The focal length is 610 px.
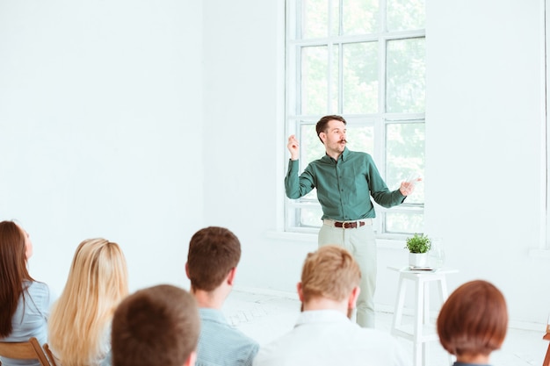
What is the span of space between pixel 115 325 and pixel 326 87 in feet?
16.3

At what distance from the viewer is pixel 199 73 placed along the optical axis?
6.31 meters

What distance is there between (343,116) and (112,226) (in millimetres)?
2327

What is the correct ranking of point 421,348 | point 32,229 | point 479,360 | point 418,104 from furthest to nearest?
point 418,104 → point 32,229 → point 421,348 → point 479,360

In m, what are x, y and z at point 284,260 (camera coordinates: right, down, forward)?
(0.09, 0.76, 5.95)

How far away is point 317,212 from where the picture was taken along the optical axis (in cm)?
602

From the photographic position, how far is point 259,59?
6.02 metres

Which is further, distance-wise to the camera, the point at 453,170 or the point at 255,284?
the point at 255,284

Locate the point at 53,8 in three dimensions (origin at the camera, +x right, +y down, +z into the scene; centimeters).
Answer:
(-167, -132, 457)

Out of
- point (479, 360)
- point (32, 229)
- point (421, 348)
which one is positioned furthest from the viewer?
point (32, 229)

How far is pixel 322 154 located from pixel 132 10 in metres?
2.23

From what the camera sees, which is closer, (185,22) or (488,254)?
(488,254)

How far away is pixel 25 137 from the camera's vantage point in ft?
14.2

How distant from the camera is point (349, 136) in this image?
5754mm

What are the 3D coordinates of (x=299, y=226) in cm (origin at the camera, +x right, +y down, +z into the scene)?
(24, 43, 611)

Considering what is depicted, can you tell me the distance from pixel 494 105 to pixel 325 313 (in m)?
3.67

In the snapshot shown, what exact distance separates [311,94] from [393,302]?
7.06ft

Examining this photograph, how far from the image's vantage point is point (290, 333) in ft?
5.53

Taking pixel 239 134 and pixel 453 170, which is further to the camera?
pixel 239 134

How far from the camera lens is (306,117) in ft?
19.4

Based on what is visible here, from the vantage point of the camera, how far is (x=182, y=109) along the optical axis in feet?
19.9

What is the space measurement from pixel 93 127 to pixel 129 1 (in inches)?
49.0

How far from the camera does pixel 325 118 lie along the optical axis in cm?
420
